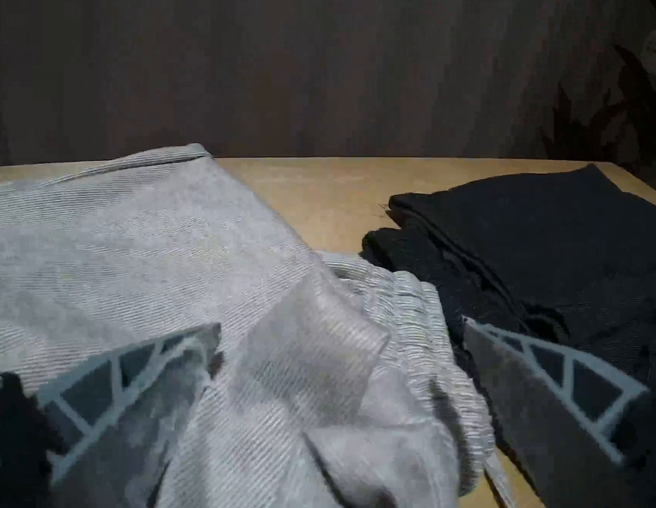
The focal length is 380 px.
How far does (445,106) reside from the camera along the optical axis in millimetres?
1035

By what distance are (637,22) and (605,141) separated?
412 millimetres

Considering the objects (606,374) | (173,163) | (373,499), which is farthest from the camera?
(173,163)

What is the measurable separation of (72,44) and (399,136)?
813mm

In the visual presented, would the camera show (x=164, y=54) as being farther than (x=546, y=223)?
Yes

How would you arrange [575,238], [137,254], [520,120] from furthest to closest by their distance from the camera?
[520,120] > [575,238] > [137,254]

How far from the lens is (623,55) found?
0.911m

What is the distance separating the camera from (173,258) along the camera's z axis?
164mm

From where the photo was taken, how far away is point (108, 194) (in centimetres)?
19.0

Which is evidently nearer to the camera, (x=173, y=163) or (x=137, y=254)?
(x=137, y=254)

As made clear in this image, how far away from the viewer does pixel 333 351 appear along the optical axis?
0.123 meters

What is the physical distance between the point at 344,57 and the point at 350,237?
0.708 m

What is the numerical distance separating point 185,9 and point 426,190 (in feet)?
2.058

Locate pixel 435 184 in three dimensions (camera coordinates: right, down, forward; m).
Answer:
(0.120, -0.077, 0.407)

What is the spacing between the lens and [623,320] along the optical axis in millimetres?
245

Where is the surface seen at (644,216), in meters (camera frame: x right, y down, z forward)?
(0.417, -0.044, 0.429)

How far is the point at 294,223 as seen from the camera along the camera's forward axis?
30.1 cm

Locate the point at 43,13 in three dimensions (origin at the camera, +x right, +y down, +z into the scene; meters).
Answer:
(-0.524, -0.428, 0.563)

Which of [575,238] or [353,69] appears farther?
[353,69]

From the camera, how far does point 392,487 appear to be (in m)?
0.096

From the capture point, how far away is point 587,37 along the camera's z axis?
106.9 centimetres

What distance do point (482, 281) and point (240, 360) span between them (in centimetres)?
19.0

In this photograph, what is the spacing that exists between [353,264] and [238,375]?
0.098 m
